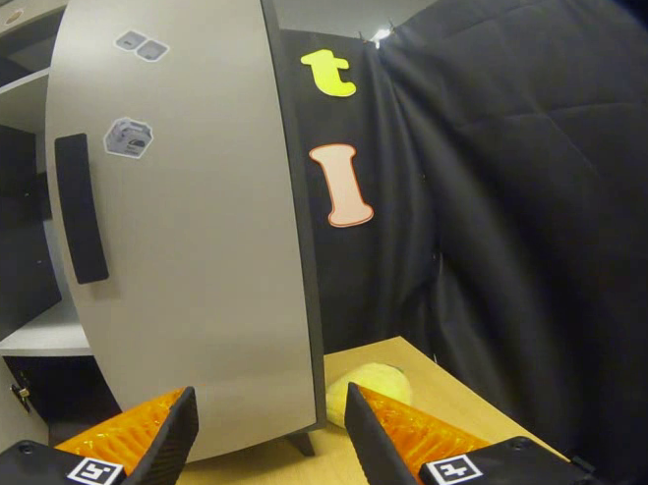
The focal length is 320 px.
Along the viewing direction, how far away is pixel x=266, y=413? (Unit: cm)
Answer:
Around 36.7 cm.
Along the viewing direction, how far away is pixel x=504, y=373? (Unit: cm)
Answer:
Around 81.4 cm.
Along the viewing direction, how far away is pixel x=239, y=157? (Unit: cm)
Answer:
Around 30.5 cm.
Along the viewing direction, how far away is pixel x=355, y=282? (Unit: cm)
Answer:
Around 103.0 cm.
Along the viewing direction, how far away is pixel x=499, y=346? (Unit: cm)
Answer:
Around 85.9 cm.
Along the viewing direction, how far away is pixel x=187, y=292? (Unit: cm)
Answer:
Around 29.6 cm.
